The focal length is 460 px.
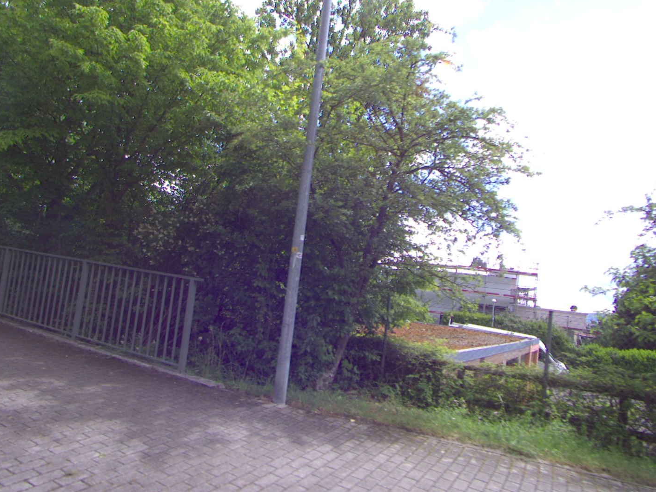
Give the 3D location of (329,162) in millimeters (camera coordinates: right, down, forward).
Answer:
(13, -1087, 6291)

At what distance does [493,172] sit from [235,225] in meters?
3.55

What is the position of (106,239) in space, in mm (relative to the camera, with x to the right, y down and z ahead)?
(-3856, -113, 7910)

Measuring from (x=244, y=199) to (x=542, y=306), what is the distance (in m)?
38.6

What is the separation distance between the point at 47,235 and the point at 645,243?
9.76 meters

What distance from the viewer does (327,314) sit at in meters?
6.18

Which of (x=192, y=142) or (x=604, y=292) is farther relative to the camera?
(x=192, y=142)

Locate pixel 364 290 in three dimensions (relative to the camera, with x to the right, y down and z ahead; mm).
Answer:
(514, 607, 6459)

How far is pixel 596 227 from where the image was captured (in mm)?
6277

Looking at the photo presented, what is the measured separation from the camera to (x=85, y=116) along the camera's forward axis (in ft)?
23.7

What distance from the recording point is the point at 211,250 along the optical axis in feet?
21.7

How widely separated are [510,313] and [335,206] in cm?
3742

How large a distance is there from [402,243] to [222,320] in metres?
3.57

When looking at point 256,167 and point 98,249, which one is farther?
point 98,249

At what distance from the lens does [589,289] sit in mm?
6471

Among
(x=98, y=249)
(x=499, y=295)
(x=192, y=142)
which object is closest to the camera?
(x=192, y=142)

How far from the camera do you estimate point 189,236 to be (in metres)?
6.99

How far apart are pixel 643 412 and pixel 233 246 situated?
550cm

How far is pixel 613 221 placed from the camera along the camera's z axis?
20.2 feet

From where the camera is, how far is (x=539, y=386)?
20.3 feet

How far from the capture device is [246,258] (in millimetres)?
6565

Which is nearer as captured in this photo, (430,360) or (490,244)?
(490,244)

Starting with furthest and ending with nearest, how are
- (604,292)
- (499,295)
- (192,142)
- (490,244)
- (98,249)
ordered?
(499,295) → (98,249) → (192,142) → (604,292) → (490,244)
